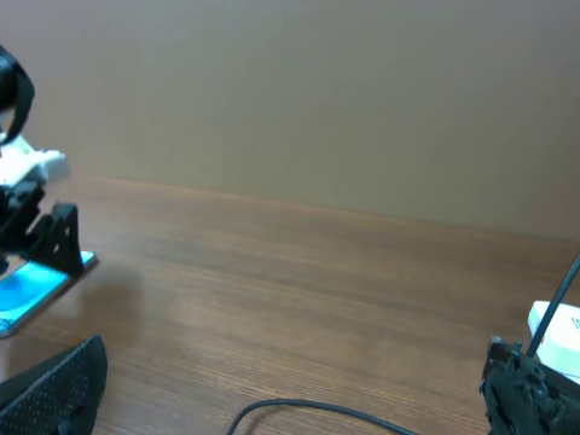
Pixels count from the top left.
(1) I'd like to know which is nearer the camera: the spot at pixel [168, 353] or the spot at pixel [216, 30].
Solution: The spot at pixel [168, 353].
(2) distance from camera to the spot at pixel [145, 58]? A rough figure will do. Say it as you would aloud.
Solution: Sixty-three centimetres.
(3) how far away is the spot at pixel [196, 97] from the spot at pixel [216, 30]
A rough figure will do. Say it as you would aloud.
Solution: Eleven centimetres.
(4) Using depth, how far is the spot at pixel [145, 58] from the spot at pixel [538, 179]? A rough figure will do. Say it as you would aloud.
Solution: Sixty-two centimetres.
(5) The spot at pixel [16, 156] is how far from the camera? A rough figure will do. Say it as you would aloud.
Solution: Thirty-eight centimetres.
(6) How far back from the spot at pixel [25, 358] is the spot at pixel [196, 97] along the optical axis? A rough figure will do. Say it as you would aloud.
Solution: Twenty-nine centimetres.
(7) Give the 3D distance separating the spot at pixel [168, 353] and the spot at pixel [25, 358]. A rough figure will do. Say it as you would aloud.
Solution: Twelve centimetres.
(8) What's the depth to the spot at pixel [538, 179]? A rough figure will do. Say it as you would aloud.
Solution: Fifty-three centimetres.
